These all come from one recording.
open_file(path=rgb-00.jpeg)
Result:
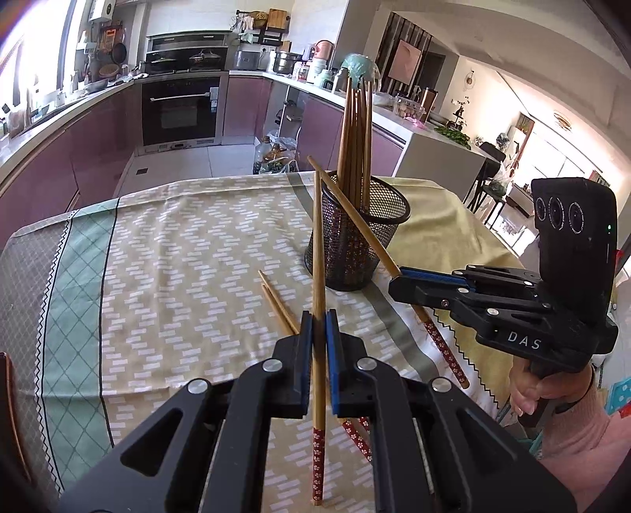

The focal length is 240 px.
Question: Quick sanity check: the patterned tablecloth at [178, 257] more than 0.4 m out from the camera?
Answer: no

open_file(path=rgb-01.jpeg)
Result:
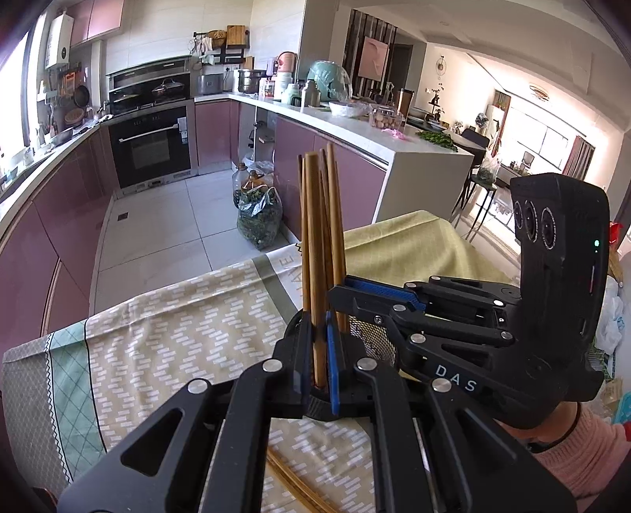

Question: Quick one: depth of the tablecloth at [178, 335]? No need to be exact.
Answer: about 0.24 m

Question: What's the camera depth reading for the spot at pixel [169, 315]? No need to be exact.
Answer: about 0.25 m

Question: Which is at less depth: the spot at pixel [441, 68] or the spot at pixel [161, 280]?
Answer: the spot at pixel [161, 280]

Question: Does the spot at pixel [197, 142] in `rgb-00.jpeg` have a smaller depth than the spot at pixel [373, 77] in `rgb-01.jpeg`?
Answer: yes

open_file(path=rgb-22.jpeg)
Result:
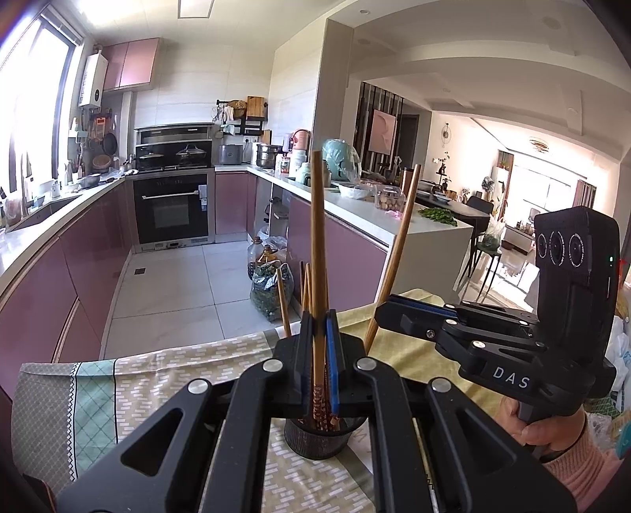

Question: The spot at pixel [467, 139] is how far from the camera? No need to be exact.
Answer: about 4.34 m

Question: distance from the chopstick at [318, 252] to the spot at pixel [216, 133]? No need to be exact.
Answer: about 2.77 m

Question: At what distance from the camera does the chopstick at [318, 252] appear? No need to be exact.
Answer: about 0.11 m

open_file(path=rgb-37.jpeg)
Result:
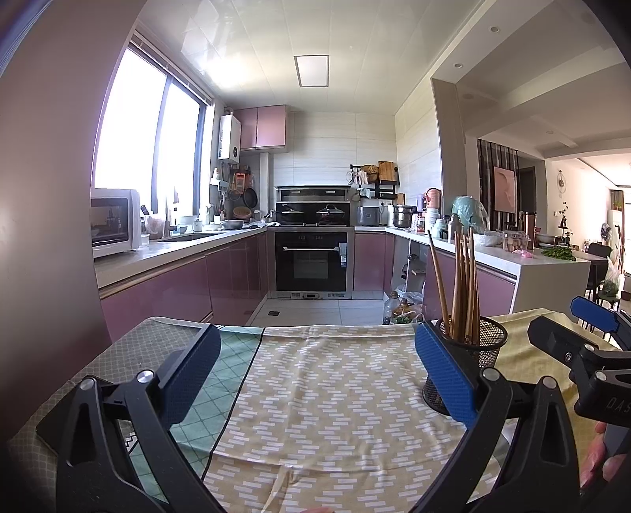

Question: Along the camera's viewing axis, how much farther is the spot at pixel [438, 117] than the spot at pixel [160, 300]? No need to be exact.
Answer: about 0.88 m

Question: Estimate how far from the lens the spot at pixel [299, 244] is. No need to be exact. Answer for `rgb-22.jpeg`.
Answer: about 1.38 m

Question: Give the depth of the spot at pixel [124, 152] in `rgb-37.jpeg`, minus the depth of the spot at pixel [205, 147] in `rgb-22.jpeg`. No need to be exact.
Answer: -1.11 m

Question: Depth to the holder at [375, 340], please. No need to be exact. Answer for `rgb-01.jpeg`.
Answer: about 0.19 m

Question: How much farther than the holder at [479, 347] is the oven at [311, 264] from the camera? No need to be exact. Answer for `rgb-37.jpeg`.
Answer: about 2.33 m

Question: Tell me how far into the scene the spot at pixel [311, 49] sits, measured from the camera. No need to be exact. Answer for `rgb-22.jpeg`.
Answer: about 1.49 m

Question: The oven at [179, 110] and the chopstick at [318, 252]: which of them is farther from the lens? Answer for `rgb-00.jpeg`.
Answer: the oven

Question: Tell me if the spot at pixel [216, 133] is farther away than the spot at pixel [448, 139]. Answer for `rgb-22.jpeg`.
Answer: no

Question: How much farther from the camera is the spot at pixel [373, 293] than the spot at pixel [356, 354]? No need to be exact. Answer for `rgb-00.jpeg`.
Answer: about 0.17 m

